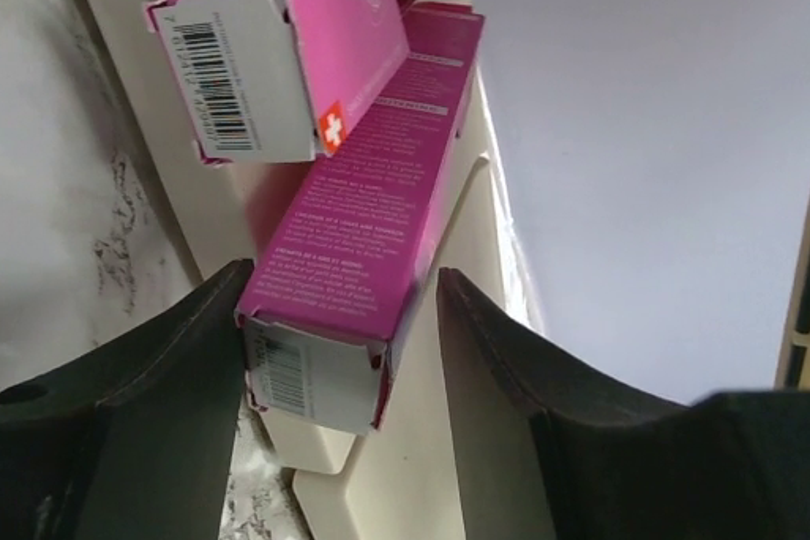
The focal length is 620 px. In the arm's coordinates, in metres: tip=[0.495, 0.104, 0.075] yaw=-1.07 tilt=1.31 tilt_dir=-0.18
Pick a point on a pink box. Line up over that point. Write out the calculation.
Pink box: pixel (356, 207)
Going straight down, the gripper lands at: (163, 264)
Gap right in the image ~ -0.006 m (measured in the arm's xy plane; from this camera angle, the point appears right of the landing spot)
Gap up in the image ~ 0.016 m
Image right, in the arm's axes = (cos(yaw), sin(yaw)) = (cos(-1.07), sin(-1.07)) = (0.480, -0.877)
Image up, in the arm's axes = (-sin(yaw), cos(yaw)) = (0.877, 0.480)
Move = gap right * image right + gap up * image up = -0.006 * (0.480, -0.877) + 0.016 * (0.877, 0.480) = (0.011, 0.013) m
New position = tip + move = (0.495, 0.104) + (0.011, 0.013) = (0.506, 0.117) m
Distance to move = sqrt(0.011**2 + 0.013**2) = 0.017 m
Lined up already (within 0.02 m)? 0.017 < 0.02, so yes
